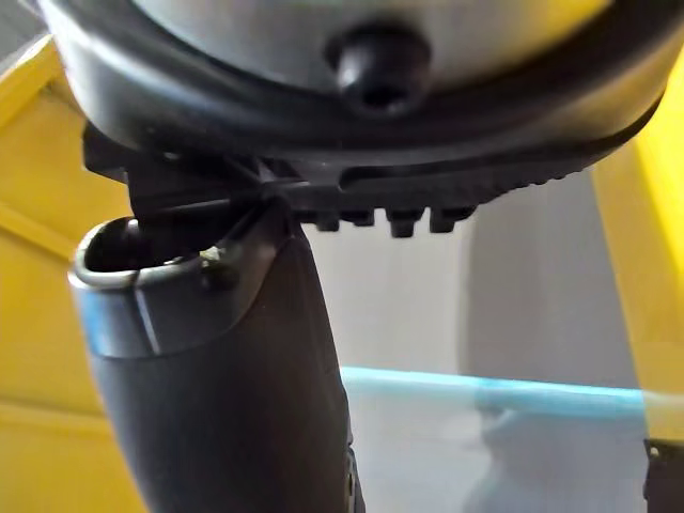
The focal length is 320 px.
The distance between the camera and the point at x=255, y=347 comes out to 59 millimeters.
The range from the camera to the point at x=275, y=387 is 63 millimeters.
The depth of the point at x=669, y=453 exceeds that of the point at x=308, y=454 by 42 millimeters.
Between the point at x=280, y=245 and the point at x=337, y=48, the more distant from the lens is the point at x=280, y=245.
